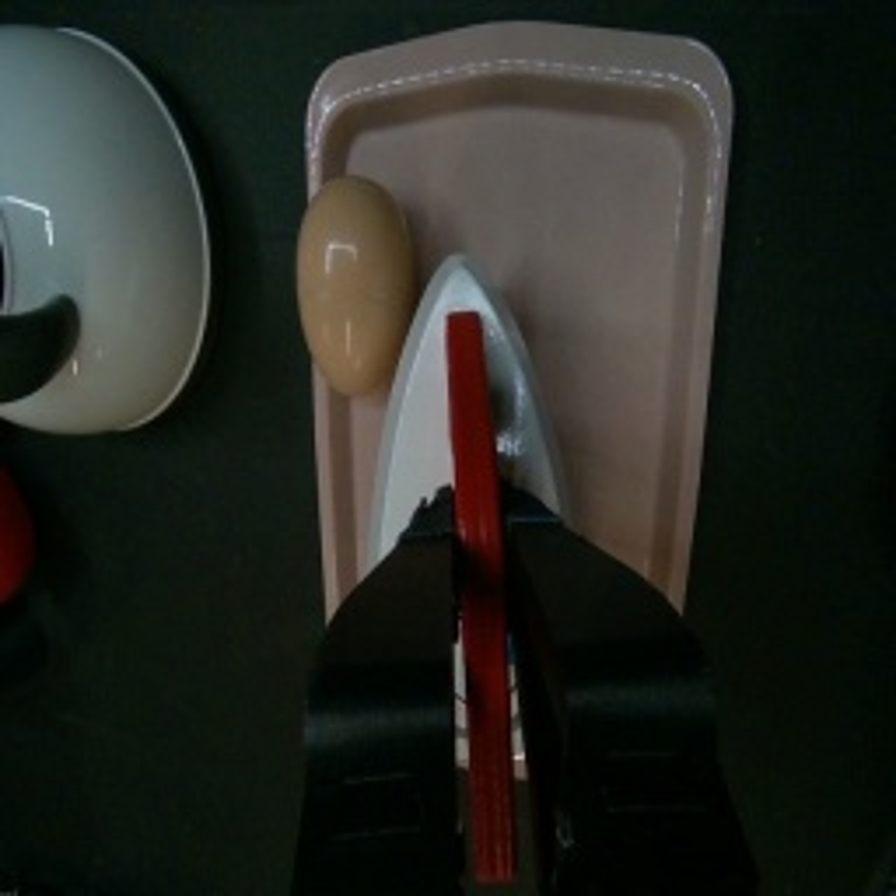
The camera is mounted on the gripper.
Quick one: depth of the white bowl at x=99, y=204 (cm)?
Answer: 19.8
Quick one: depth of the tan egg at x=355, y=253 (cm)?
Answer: 19.1
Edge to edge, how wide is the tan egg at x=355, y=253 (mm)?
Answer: 41
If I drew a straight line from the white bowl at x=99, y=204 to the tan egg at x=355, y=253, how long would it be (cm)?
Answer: 9.6
